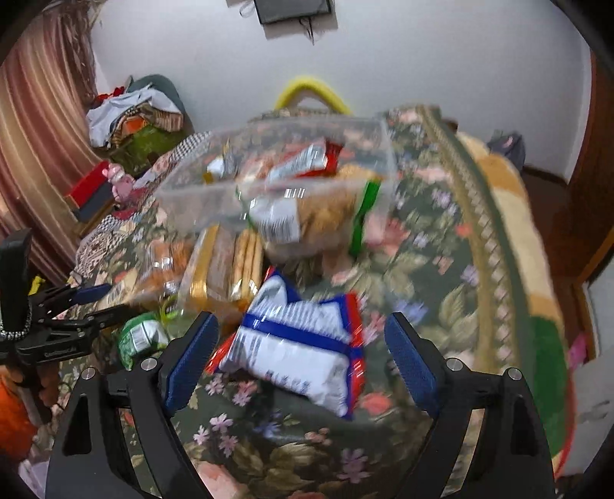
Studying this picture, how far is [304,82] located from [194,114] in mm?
844

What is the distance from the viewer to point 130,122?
104.2 centimetres

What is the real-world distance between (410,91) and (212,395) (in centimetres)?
152.5

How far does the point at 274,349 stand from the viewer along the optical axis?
4.75 inches

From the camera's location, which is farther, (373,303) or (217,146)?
(217,146)

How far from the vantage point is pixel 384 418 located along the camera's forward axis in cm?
12.0

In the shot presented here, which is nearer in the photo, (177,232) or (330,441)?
(330,441)

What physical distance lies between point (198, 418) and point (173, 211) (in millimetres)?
209

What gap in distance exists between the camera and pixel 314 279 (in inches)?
7.99

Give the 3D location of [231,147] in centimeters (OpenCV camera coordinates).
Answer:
(-10.4, -16.4, 32.5)

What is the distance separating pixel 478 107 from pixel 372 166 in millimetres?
1384

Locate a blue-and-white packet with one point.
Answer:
(303, 342)

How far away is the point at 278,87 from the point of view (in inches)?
46.45

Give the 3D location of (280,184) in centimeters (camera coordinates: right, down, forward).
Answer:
(-1.5, -5.5, 17.9)

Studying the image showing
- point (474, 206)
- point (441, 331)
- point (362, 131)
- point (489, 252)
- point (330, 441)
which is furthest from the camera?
point (362, 131)

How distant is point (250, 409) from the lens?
137 millimetres

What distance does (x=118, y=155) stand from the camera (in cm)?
118.8

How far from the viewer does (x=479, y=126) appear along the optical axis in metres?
1.009
